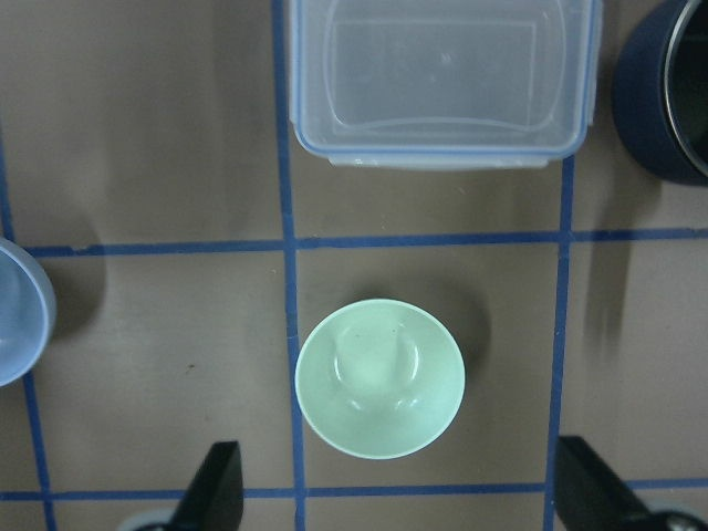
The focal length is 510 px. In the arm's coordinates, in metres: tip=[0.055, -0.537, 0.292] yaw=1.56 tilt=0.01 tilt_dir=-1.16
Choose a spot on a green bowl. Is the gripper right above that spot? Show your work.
Green bowl: pixel (379, 373)
Where the gripper would land: (376, 302)
Gap right in the image ≈ 0.004 m
Gap up in the image ≈ -0.074 m
Image right, in the arm's axes = (cos(yaw), sin(yaw)) = (cos(1.56), sin(1.56)) = (0.011, 1.000)
Image up, in the arm's axes = (-sin(yaw), cos(yaw)) = (-1.000, 0.011)
Move = gap right × image right + gap up × image up = 0.004 × (0.011, 1.000) + (-0.074) × (-1.000, 0.011) = (0.074, 0.003) m
New position = tip + move = (0.055, -0.537) + (0.074, 0.003) = (0.129, -0.534) m
Length of the move = √(0.074² + 0.003²) = 0.074 m
Lined up (within 0.02 m)? 0.074 ≥ 0.02, so no
